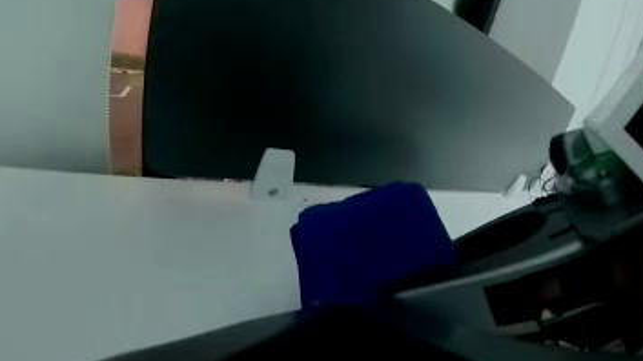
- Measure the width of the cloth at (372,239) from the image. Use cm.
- 5 cm
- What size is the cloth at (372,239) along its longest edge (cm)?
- 8 cm
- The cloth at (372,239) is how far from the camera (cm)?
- 14 cm
